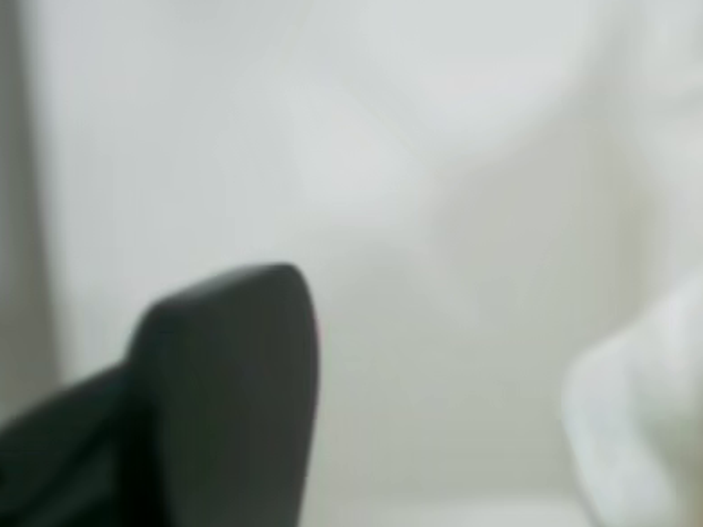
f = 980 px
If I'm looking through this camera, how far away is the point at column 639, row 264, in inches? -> Estimated at 7.8 inches.
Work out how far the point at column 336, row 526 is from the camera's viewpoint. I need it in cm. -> It's 25.2 centimeters away.
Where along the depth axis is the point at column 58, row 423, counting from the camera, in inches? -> It's 3.5 inches away.
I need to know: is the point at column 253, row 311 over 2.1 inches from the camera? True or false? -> True.
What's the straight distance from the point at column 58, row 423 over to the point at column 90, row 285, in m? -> I get 0.222 meters.
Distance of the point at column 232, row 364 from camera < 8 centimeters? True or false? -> False.
